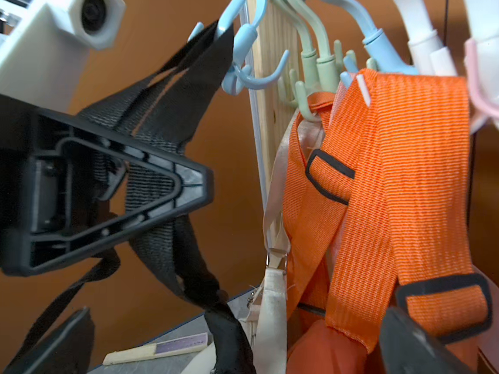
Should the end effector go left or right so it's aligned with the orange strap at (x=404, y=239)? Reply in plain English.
Horizontally, the orange strap at (x=404, y=239) is offset from the gripper to the right.
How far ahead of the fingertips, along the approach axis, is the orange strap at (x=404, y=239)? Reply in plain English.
Measured along the approach axis, the fingertips are short of the orange strap at (x=404, y=239) by 58 mm.
